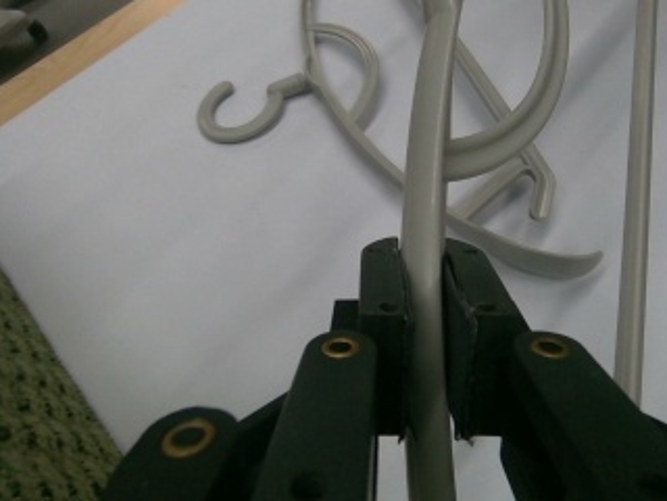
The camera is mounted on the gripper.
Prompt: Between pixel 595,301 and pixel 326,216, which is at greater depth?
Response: pixel 326,216

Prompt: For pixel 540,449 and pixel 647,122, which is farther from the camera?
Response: pixel 647,122

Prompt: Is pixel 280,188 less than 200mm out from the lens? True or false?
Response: False

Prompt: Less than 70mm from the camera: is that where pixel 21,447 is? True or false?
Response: False

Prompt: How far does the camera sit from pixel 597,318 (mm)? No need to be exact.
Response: 205

